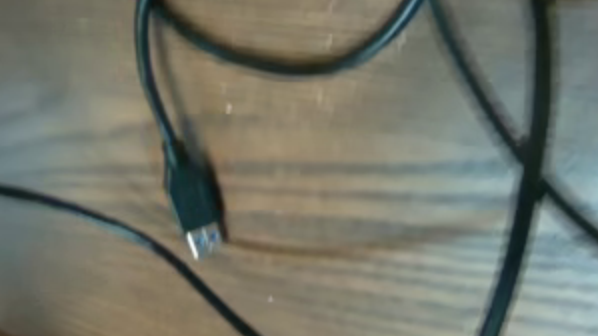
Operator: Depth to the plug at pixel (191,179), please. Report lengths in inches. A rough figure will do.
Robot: Its depth is about 9 inches.
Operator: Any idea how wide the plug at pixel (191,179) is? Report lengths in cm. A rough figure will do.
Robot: Best guess: 2 centimetres.
